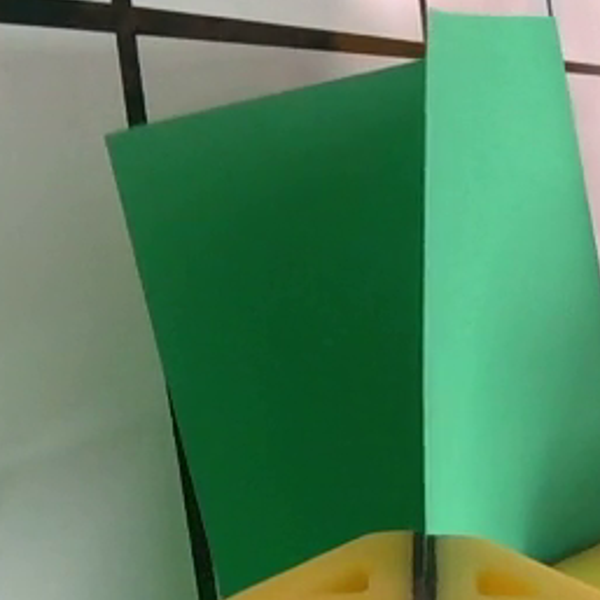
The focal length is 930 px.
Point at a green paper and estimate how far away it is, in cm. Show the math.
Position in the image: (365, 257)
Edges: (160, 347), (599, 267)
Size in pixels = sqrt((599 - 160)^2 + (347 - 267)^2) = 446 px
Actual size: about 6.5 cm
Depth = focal length * actual size / size in pixels = 930 * 6.5 / 446 = 13.6 cm
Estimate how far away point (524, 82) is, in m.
0.129
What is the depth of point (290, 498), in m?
0.131
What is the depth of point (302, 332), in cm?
13.0
